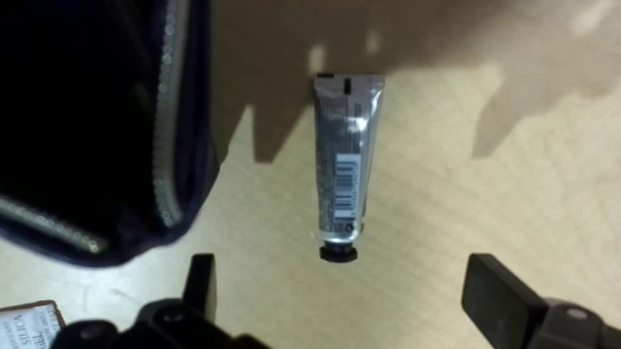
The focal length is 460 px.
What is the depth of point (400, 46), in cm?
19.0
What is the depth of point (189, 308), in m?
0.118
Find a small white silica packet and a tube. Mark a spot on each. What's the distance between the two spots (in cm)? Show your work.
Small white silica packet: at (11, 335), depth ~ 23.5 cm
Tube: at (344, 162), depth ~ 19.7 cm
Difference across the image ~ 18.2 cm
Depth difference = 23.5 - 19.7 = 3.8 cm
Straight-line distance = sqrt(difference across the image**2 + depth difference**2) = sqrt(18.2**2 + 3.8**2) = 18.6 cm
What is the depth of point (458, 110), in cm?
20.1
